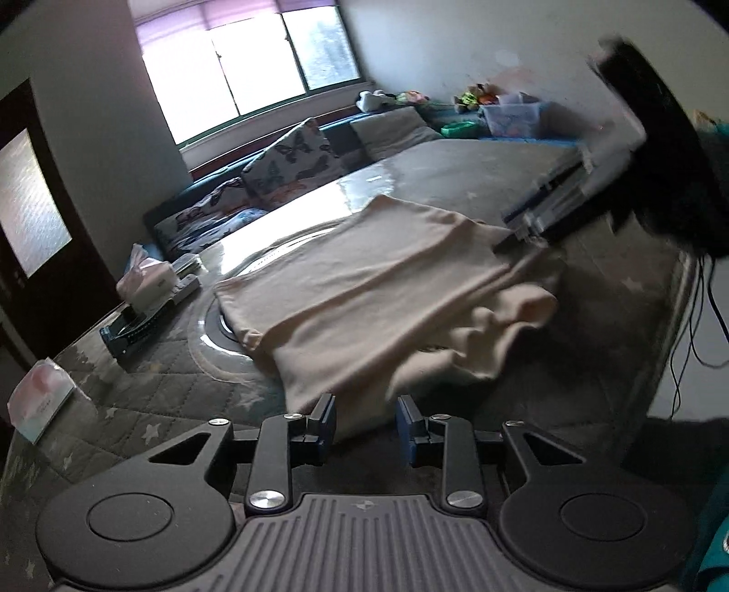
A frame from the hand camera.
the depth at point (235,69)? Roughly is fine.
87 in
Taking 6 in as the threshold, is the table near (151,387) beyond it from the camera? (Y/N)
Y
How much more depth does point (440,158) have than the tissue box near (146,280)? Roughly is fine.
9 in
